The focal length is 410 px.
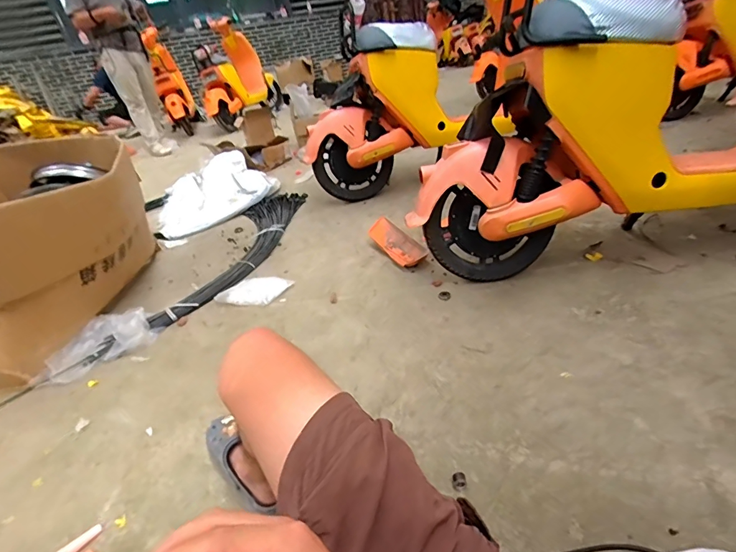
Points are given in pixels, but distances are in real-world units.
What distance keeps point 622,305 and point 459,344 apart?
458mm

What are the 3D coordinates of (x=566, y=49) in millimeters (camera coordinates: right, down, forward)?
(466, -532, 952)

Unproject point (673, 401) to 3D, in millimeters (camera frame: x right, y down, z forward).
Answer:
(616, 252, 815)

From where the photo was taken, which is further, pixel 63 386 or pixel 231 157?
pixel 231 157

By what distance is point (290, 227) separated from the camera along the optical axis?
6.006 feet

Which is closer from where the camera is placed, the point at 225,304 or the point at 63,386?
the point at 63,386

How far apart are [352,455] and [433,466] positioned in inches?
17.27

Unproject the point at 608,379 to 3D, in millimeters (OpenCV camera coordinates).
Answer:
(519, 224, 874)

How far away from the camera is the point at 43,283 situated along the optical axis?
109.8 centimetres

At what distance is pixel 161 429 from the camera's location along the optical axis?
93.1cm

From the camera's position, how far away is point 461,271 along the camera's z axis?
123.1 cm

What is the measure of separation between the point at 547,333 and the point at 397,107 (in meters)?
1.224

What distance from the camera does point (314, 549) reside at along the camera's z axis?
0.251 meters

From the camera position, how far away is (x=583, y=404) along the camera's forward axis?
2.683 feet

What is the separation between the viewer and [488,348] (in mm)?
999

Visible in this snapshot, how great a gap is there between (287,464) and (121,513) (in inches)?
23.44

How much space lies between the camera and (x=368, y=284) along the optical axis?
1324 millimetres

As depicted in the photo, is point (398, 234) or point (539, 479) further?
point (398, 234)

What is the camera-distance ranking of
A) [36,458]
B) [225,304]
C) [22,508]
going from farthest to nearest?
[225,304]
[36,458]
[22,508]

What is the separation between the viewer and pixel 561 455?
74.2 centimetres

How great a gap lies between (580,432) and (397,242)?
921 millimetres

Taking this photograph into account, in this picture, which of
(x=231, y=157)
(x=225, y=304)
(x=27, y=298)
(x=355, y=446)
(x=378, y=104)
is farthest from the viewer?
(x=231, y=157)

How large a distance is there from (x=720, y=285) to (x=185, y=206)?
2.206 metres
